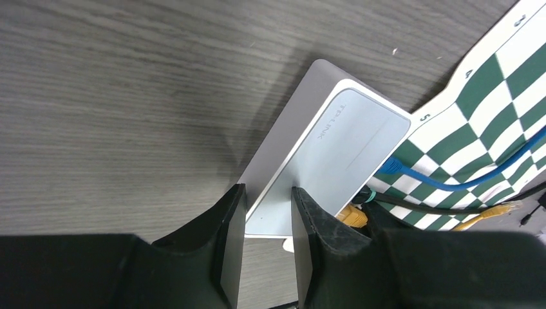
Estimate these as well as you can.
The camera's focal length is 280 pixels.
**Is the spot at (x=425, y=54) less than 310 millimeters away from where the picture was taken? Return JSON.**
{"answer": true}

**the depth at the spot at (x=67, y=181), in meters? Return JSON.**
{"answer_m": 0.120}

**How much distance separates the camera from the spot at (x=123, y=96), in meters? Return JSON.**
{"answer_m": 0.107}

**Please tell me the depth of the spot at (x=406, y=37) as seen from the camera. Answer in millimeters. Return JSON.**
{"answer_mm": 141}

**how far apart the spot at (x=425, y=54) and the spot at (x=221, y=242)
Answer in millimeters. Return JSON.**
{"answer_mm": 150}

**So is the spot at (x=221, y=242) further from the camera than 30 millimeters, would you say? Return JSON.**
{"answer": true}

